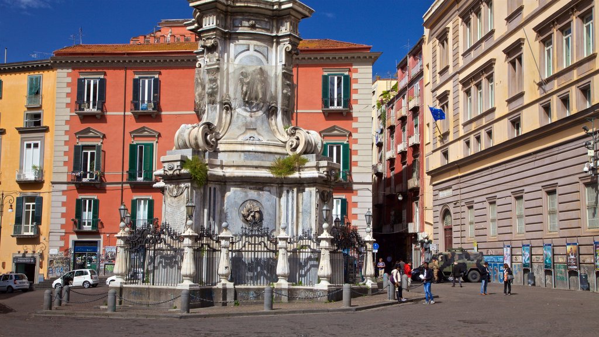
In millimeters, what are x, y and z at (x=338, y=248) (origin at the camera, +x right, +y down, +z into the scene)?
(1162, 2350, 22484)

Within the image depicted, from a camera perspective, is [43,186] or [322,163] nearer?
[322,163]

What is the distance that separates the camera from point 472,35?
147 ft

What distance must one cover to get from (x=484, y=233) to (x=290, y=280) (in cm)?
2370

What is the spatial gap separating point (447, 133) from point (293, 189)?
28.9 m

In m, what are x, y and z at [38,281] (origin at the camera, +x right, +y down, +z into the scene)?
(-17.08, 7.38, 50.06)

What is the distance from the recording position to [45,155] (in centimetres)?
5169

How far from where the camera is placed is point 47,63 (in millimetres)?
52219

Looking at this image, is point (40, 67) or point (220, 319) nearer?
point (220, 319)

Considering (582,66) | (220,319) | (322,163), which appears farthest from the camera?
(582,66)

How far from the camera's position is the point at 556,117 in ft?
111

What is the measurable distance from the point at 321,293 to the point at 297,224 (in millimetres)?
2170

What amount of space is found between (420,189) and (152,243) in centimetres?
3798

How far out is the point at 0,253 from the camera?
5112 centimetres

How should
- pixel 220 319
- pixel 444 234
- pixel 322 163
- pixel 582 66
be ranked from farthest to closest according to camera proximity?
1. pixel 444 234
2. pixel 582 66
3. pixel 322 163
4. pixel 220 319

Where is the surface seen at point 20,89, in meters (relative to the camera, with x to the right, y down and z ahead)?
(-19.49, -5.49, 53.31)

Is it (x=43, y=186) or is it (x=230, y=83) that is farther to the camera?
(x=43, y=186)

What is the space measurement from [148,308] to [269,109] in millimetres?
6948

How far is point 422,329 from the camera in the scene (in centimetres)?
1597

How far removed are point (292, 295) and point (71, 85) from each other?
35442mm

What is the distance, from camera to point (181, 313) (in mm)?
18047

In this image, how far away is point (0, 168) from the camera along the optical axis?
52281 mm

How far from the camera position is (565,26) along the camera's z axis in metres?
33.5
